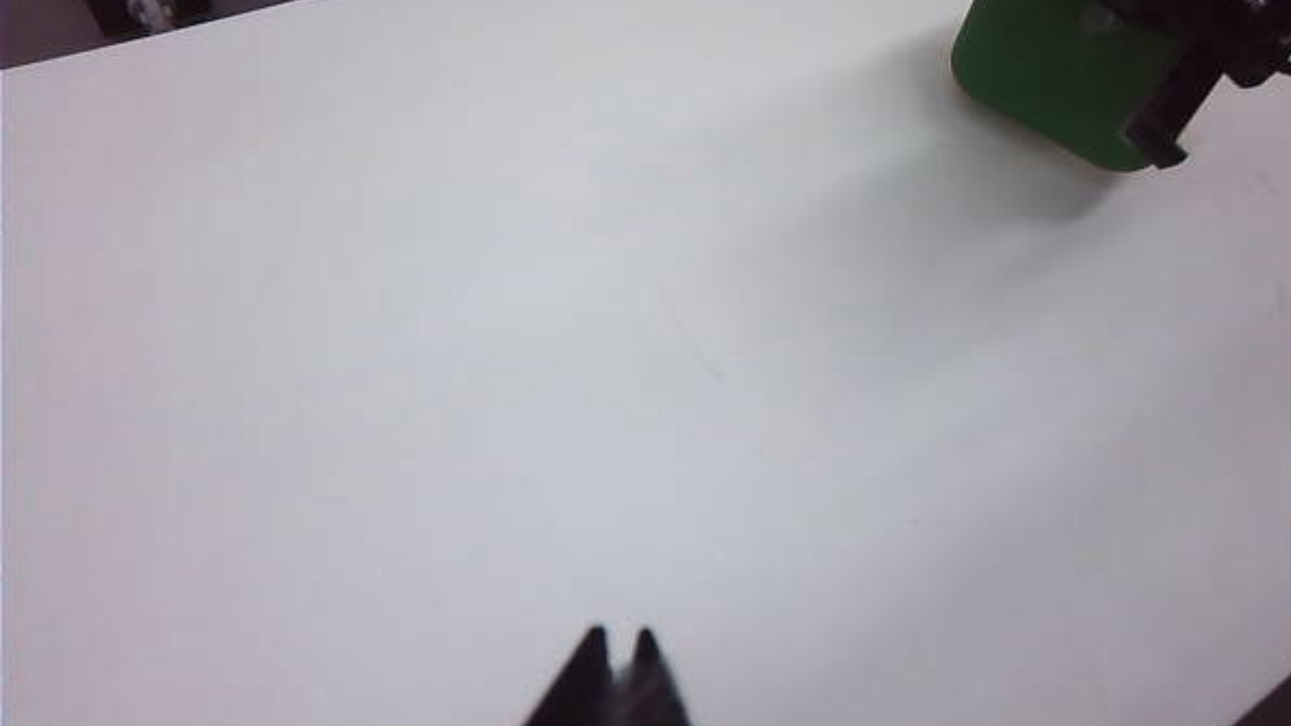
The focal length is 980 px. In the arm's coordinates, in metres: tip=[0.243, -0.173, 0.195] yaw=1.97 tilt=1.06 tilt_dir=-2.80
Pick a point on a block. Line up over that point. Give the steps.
Block: at (1051, 40)
Spot straight below the gripper: below the picture
Gap right in the picture ≈ 0.168 m
Gap up in the picture ≈ 0.284 m
Picture right, in the arm's axes = (cos(yaw), sin(yaw)) = (cos(1.97), sin(1.97)) = (-0.389, 0.921)
Picture up, in the arm's axes = (-sin(yaw), cos(yaw)) = (-0.921, -0.389)
Move = gap right × picture right + gap up × picture up = 0.168 × (-0.389, 0.921) + 0.284 × (-0.921, -0.389) = (-0.327, 0.044) m
Goal = tip + move = (0.243, -0.173) + (-0.327, 0.044) = (-0.084, -0.129) m
Length of the move = √((-0.327)² + 0.044²) = 0.330 m
Lined up before moving (within 0.02 m)? 0.330 ≥ 0.02, so no
